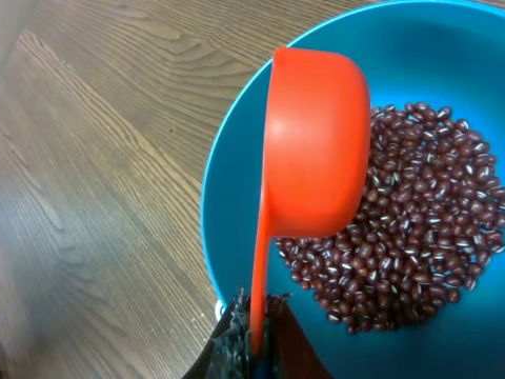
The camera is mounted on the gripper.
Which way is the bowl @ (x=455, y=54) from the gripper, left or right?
right
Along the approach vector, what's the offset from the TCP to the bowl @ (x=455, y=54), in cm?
9.5
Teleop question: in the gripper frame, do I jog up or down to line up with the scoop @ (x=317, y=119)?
up
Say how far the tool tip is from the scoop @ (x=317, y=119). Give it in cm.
5.5
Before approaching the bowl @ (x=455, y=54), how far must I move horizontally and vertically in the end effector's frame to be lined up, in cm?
right 8.6 and up 6.2
